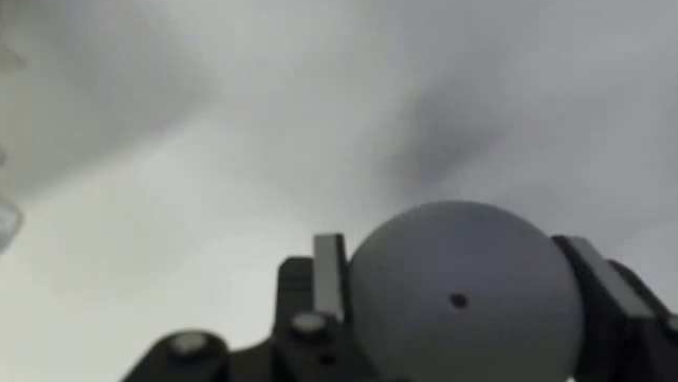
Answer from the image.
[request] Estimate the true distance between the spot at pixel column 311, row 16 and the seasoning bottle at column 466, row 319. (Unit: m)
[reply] 0.071m
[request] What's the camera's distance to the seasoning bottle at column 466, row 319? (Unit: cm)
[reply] 15.5cm
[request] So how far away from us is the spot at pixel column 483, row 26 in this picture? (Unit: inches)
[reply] 6.4in
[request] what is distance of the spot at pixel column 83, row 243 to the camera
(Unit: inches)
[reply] 9.2in
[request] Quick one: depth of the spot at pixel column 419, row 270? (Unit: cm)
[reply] 16.2cm
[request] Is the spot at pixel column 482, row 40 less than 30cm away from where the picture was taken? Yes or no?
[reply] Yes
